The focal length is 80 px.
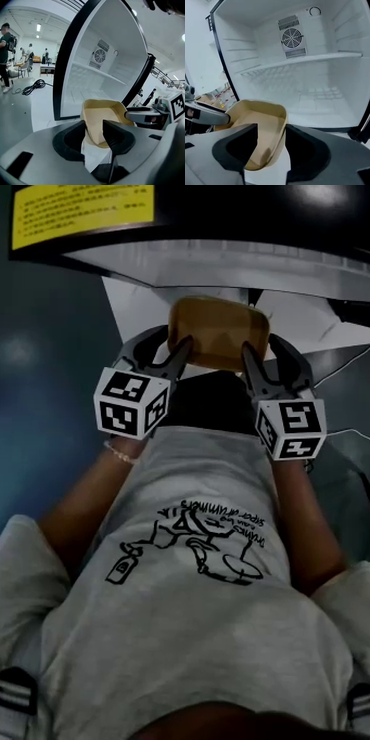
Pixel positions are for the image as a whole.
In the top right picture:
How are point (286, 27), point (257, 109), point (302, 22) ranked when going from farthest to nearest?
1. point (286, 27)
2. point (302, 22)
3. point (257, 109)

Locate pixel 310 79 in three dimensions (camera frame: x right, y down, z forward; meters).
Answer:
(0.155, -0.061, 0.336)

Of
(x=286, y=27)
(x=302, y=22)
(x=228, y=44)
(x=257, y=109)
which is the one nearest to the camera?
(x=257, y=109)

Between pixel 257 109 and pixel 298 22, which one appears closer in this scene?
pixel 257 109

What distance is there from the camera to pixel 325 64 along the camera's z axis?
0.284m

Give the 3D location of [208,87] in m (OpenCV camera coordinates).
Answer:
(-2.318, -0.163, 1.961)

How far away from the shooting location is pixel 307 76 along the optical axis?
334 millimetres

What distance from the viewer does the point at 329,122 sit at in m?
0.185

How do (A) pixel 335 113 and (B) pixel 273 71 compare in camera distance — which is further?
(B) pixel 273 71

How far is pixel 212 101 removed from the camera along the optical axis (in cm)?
150.8

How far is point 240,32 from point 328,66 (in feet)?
1.274

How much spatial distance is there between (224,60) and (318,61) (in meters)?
0.356

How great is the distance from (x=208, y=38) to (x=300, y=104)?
371.4 cm

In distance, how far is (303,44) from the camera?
0.274 meters

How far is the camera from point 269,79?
0.408 m

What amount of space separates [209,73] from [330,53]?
125.23 inches

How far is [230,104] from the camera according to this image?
6.690 feet

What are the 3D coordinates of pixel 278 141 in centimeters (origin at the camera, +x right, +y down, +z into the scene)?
(0.2, 6.6, 9.3)

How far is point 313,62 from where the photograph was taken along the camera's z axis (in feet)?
0.983

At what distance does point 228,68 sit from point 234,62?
1.42 inches

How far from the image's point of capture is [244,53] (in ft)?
0.854

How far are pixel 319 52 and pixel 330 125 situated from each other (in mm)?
268

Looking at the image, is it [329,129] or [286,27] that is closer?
[329,129]
